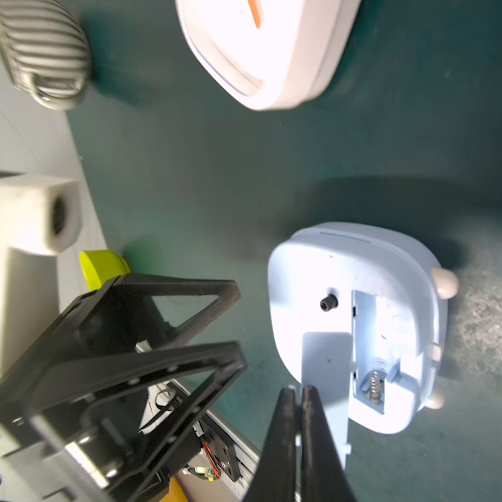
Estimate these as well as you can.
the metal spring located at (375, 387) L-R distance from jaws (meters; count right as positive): +0.040
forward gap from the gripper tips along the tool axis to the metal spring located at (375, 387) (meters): 0.031
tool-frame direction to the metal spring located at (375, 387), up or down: down
